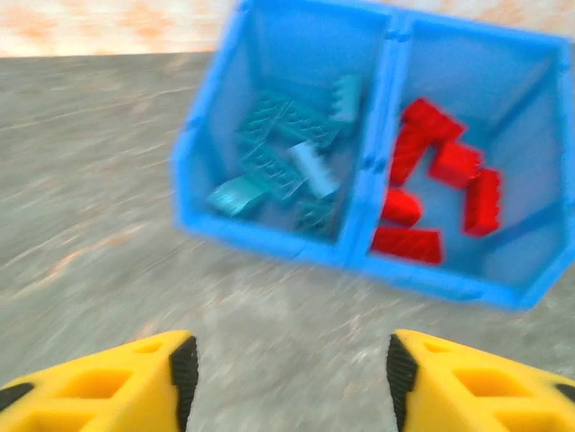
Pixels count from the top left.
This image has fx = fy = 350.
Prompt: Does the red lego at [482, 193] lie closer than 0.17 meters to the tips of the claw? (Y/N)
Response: N

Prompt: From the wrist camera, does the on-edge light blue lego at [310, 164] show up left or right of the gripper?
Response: Right

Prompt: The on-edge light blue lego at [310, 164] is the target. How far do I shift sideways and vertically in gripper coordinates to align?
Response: 19 millimeters right, 37 millimeters down

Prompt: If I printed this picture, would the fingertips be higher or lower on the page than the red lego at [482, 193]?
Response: Lower

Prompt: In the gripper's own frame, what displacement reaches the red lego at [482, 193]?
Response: 186 millimeters right, 60 millimeters down, 247 millimeters forward

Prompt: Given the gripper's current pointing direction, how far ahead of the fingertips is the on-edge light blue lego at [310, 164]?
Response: 268 millimeters

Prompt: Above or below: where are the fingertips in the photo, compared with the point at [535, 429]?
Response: Above

